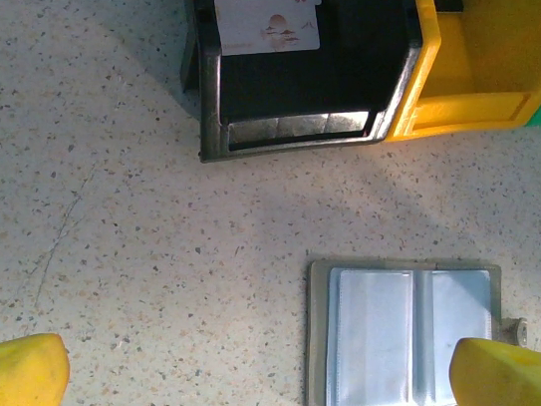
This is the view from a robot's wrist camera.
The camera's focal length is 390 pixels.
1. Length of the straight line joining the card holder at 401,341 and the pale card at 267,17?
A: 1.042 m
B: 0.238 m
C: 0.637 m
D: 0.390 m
B
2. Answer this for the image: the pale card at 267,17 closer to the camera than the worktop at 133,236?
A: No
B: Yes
A
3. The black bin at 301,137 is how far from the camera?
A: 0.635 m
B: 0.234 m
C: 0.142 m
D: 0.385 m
B
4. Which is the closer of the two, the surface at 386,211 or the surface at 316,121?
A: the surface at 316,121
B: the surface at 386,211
A
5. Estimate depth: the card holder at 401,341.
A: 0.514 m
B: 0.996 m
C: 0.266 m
C
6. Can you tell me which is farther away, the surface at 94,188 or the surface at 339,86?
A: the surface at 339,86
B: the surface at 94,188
A
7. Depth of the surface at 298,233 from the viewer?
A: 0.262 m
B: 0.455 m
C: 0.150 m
A
